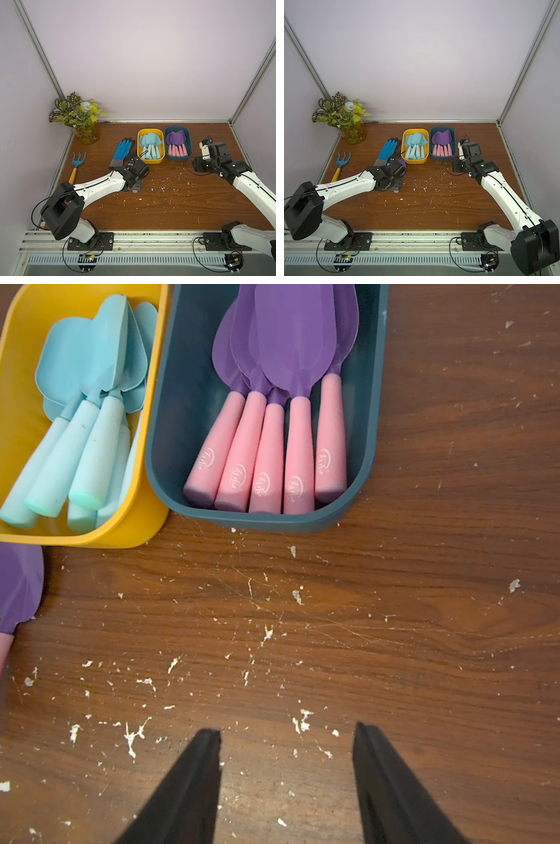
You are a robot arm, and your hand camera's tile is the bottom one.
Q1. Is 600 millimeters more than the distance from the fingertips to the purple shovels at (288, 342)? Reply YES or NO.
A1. YES

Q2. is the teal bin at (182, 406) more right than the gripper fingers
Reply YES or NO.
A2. NO

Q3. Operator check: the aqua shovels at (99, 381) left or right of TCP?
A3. From what I can see, left.

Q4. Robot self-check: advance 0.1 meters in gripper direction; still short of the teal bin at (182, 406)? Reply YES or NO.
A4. YES

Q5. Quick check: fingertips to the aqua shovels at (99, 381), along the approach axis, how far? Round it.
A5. The aqua shovels at (99, 381) is 27 centimeters ahead.

